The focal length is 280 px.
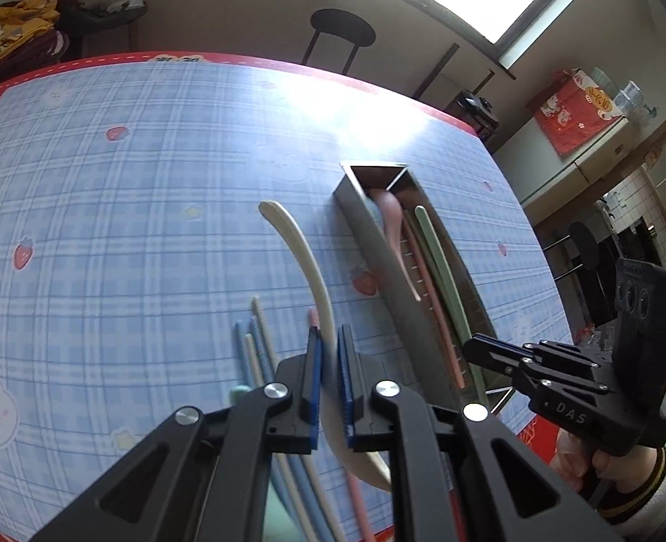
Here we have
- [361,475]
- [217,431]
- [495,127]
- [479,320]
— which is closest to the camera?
[217,431]

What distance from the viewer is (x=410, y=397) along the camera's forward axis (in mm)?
76

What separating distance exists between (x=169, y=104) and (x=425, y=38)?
129.4 cm

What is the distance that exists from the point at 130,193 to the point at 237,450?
0.787 ft

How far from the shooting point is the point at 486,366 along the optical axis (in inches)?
6.69

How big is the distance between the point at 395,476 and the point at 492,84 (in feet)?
6.255

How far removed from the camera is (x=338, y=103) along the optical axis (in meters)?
0.389

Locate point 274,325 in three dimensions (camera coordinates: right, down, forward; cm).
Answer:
(-4.5, 4.1, 21.2)

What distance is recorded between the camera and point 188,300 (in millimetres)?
190

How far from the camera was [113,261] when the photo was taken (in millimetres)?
172

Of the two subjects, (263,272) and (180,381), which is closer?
(180,381)

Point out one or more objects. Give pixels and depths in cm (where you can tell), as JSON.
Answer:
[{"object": "mint spoon", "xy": [281, 522]}, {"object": "steel tray", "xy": [368, 237], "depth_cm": 26.2}, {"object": "cream spoon", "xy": [302, 265], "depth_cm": 12.0}, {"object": "pink spoon", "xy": [392, 218], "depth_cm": 28.8}, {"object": "blue plaid bench", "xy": [120, 228], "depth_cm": 18.4}]

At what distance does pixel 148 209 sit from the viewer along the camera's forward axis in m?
0.201

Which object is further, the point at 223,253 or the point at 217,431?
the point at 223,253

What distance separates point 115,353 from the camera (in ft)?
0.489

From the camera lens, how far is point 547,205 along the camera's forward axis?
60.46 inches

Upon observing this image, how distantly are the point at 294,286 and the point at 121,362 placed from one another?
15.1 centimetres

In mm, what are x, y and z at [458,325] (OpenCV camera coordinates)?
(133, 58, 277)
